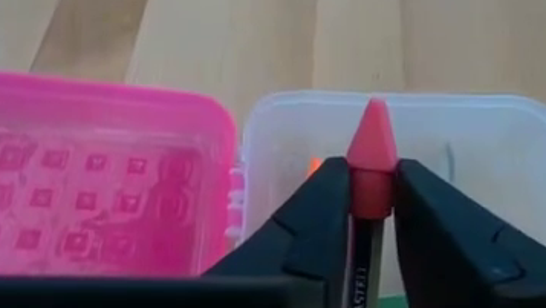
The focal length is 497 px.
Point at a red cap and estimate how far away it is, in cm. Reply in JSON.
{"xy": [368, 140], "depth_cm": 10.4}
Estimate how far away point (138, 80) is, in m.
0.248
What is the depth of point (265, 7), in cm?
27.7
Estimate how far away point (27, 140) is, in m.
0.216
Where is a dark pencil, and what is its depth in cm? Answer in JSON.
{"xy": [364, 276], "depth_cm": 9.9}
